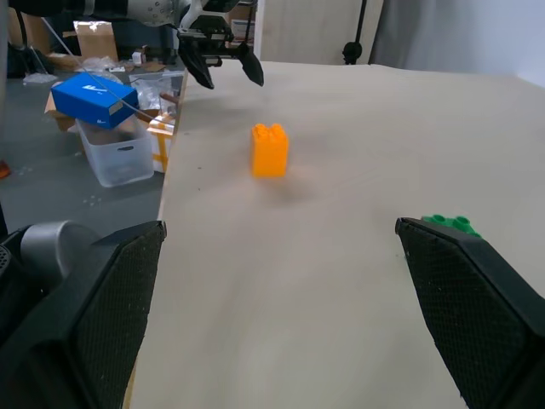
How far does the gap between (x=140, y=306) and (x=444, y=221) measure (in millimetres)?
204

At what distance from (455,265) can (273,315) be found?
138 mm

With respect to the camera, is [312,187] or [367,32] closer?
[312,187]

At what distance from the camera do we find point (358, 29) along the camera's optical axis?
37.44 inches

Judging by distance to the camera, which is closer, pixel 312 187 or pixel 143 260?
pixel 143 260

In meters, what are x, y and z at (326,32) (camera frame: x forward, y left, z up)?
(0.958, -0.172, 0.490)

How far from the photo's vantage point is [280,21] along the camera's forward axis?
0.924m

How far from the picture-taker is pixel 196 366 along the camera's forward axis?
168 mm

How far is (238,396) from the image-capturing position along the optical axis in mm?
158

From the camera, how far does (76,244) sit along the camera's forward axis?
0.382 m

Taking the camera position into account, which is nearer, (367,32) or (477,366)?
(477,366)

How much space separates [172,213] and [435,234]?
213 mm

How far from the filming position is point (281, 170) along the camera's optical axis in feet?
1.037

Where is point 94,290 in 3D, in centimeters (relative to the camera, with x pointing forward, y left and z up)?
(6.1, 3.2, -1.6)

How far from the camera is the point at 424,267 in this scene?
8.7 cm

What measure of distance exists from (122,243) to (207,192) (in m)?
0.213

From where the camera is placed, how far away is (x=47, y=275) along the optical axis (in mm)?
353

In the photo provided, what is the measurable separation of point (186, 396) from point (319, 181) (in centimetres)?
21.6

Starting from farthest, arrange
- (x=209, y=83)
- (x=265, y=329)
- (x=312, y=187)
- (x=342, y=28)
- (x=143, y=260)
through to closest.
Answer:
(x=342, y=28)
(x=209, y=83)
(x=312, y=187)
(x=265, y=329)
(x=143, y=260)

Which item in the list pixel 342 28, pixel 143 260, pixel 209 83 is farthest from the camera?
pixel 342 28

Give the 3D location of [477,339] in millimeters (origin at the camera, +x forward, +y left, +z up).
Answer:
(66, -42, -27)

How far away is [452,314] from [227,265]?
166 millimetres

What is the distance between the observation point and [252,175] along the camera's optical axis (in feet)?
1.042
